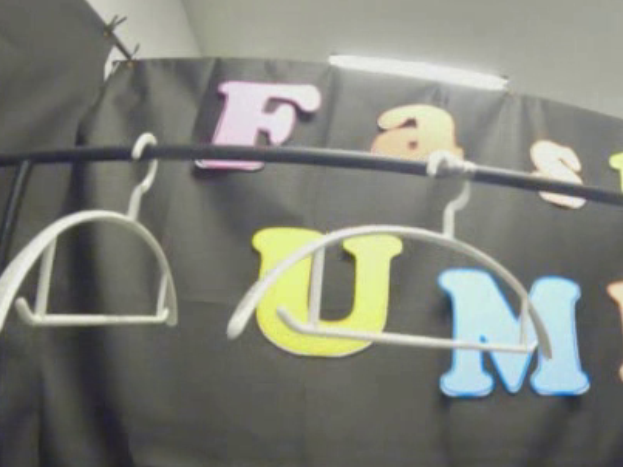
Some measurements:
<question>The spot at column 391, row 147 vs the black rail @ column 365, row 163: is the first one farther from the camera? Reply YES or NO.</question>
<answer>YES.</answer>
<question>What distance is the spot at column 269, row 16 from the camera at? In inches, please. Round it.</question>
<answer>Roughly 112 in from the viewpoint.</answer>
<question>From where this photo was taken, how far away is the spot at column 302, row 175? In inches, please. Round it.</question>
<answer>It's 47 in away.</answer>
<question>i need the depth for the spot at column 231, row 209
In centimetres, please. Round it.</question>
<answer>It's roughly 113 cm from the lens.</answer>
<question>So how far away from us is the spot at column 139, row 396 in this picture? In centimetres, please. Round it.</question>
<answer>Depth: 86 cm.</answer>
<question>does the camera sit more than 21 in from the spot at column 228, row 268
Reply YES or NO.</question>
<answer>YES.</answer>
